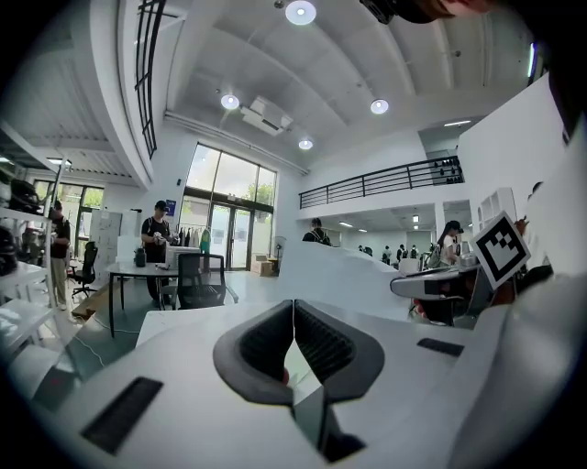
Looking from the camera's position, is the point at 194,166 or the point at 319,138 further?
the point at 319,138

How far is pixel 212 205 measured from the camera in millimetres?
4857

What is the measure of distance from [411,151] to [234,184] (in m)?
6.96

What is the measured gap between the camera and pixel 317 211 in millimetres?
6392

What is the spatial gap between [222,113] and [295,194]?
505.1cm

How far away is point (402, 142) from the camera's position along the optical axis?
12.662 ft

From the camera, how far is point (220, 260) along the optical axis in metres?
1.58

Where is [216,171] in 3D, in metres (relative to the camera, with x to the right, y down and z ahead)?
(-3.050, -2.397, 4.946)

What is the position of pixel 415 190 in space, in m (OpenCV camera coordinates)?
(4.004, -1.358, 3.619)

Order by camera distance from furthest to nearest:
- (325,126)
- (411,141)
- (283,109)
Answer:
1. (325,126)
2. (283,109)
3. (411,141)

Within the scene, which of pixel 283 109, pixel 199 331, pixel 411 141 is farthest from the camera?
pixel 283 109

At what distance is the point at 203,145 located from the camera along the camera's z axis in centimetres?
446.8

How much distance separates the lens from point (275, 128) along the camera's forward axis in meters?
4.30

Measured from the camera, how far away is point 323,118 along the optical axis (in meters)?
4.90

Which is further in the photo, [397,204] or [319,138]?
[319,138]

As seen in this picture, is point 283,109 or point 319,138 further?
point 319,138

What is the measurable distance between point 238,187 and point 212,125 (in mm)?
2662

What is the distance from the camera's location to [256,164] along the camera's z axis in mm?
6138

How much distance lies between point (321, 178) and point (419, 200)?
433.5 cm

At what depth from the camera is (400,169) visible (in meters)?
3.97

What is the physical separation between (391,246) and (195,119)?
10.34 metres

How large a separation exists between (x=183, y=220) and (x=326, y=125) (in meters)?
6.95

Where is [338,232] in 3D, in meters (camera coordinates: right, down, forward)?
(2.668, 0.053, 7.876)
